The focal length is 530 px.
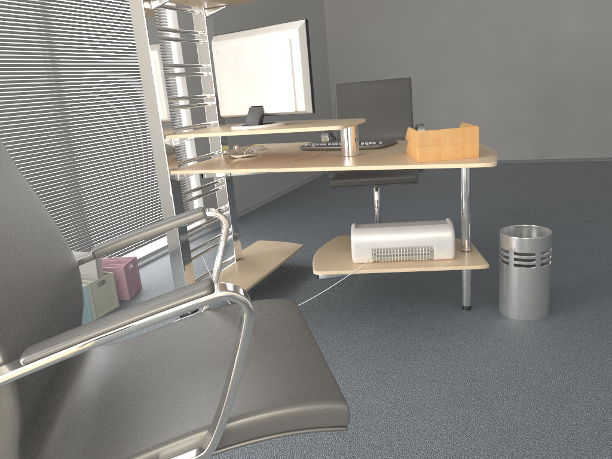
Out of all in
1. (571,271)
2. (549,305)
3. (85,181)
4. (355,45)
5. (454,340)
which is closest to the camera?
(454,340)

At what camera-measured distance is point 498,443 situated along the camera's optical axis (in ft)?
5.04

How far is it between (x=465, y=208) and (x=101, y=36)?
241 centimetres

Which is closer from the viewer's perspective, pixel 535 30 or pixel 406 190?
pixel 406 190

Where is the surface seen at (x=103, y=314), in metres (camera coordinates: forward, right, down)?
(2.73, -1.04, 0.44)

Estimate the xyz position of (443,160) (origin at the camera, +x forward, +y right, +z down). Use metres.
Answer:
(2.00, 0.52, -0.26)

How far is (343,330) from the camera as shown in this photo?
91.5 inches

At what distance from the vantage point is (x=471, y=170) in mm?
5846

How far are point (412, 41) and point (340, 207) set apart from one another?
8.80 feet

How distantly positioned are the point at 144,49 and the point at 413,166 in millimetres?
1254

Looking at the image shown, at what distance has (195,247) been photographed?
2.66m

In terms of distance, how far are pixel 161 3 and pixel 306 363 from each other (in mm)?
1842

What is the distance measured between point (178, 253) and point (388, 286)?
3.56 ft

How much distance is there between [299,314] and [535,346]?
1.24 meters

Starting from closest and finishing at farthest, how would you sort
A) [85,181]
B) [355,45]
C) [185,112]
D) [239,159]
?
[239,159], [85,181], [185,112], [355,45]

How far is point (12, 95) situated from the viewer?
270cm

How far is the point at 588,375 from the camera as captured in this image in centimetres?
183

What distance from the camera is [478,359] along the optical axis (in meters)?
1.99

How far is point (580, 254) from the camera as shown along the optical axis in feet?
9.80

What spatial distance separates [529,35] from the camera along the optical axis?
5.71 metres

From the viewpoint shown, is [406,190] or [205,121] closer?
[205,121]

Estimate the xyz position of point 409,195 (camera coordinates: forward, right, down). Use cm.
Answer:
(490, 96, -32)
